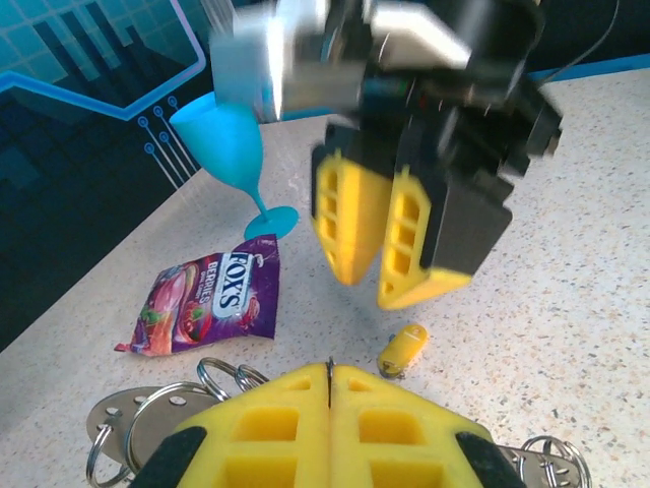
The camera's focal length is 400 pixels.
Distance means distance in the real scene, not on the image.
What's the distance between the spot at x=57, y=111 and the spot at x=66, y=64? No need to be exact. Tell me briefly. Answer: ~69 millimeters
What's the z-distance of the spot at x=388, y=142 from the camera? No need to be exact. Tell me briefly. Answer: Looks like 188 millimeters.
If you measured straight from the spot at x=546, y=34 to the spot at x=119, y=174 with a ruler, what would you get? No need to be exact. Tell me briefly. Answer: Just about 674 millimeters.
